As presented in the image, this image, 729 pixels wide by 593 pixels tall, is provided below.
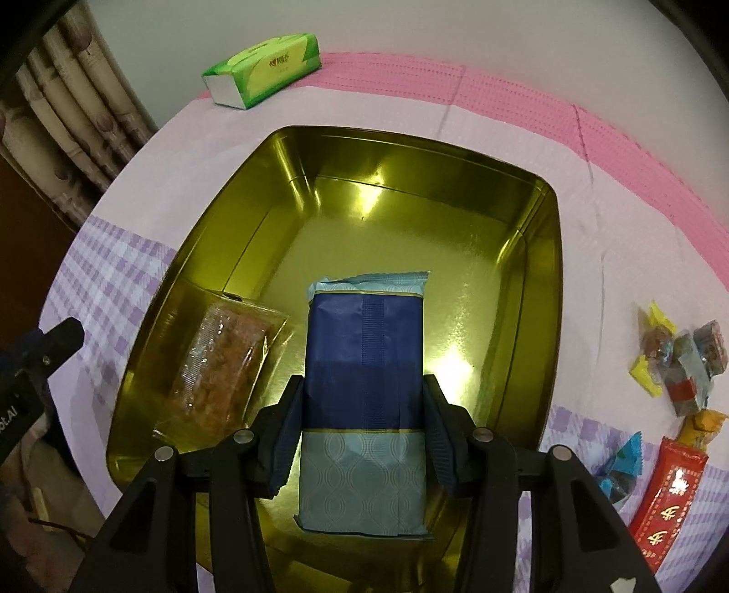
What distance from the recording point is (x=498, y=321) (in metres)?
0.158

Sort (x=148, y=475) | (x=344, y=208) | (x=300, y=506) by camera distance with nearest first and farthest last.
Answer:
(x=148, y=475) < (x=300, y=506) < (x=344, y=208)

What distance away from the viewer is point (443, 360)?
15.4 cm

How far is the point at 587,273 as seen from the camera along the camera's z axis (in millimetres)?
162

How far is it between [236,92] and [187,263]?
0.977 feet

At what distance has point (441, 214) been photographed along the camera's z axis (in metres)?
0.189

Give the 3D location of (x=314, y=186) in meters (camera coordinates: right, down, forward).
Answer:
(-0.038, -0.101, 0.208)

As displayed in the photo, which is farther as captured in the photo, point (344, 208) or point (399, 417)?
point (344, 208)

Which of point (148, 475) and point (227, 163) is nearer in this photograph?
point (148, 475)

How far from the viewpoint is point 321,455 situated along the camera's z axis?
0.096 meters

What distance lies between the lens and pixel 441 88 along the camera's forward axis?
0.872 ft

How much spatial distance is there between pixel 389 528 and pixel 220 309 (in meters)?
0.147

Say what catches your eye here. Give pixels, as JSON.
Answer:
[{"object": "gold tin", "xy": [544, 292]}, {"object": "blue wrapped sweet", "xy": [624, 460]}, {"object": "red packet", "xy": [665, 492]}]

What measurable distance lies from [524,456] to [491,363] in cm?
8.9

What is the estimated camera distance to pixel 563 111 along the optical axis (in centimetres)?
23.5

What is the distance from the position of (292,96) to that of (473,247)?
32.7cm

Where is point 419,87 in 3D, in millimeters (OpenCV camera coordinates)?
(74, -286, 269)

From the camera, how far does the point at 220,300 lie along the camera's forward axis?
0.522ft
